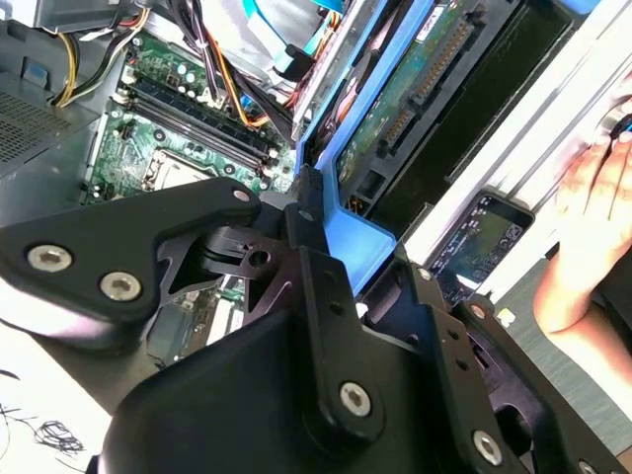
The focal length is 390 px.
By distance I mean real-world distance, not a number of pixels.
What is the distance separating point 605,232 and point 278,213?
0.431 m

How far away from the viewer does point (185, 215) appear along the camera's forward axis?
90 millimetres

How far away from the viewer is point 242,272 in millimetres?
106

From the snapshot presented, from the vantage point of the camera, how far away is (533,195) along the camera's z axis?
446 millimetres

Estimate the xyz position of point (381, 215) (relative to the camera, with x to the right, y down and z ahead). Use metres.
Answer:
(0.023, -0.006, 0.134)

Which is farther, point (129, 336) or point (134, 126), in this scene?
point (134, 126)

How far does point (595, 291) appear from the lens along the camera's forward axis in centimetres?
58.2

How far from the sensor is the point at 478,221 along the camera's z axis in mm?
451

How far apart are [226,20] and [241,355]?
35.6 cm

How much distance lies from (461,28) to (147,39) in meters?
0.321

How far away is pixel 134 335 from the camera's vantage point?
0.065 meters

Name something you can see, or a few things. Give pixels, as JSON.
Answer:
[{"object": "disk", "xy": [395, 110]}]

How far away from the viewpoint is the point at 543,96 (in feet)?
1.279

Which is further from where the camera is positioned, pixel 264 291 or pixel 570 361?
pixel 570 361

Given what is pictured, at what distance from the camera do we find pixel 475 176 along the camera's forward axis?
0.433 metres

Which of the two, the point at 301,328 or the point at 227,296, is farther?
the point at 227,296

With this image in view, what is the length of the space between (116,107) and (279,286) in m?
0.354

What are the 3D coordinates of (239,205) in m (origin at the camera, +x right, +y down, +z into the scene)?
(-0.020, -0.008, 0.103)
